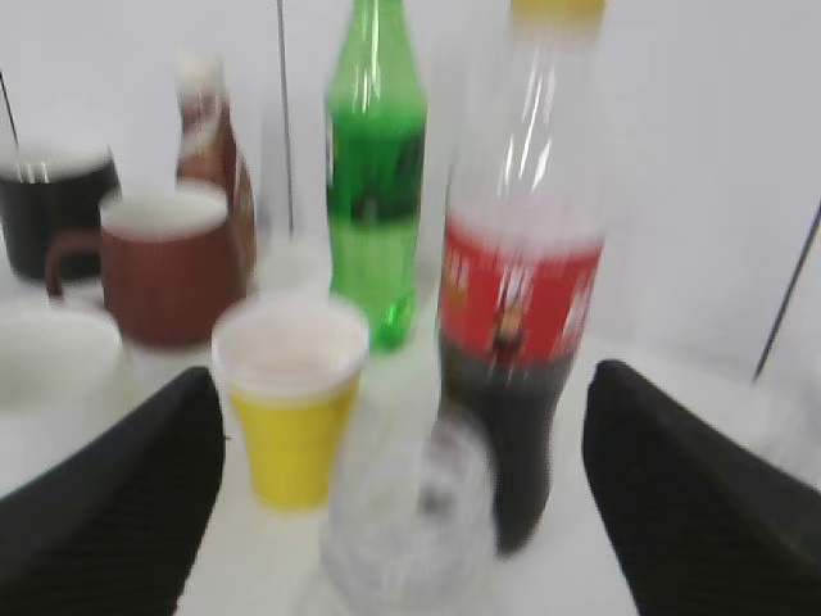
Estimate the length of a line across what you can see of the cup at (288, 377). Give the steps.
Real size ≈ 11.8 cm
Edges: (283, 507), (292, 297)
Apparent size = sqrt((292 - 283)^2 + (507 - 297)^2) = 210 px
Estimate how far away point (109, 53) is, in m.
0.64
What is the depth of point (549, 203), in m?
0.24
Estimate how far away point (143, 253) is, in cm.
43.8
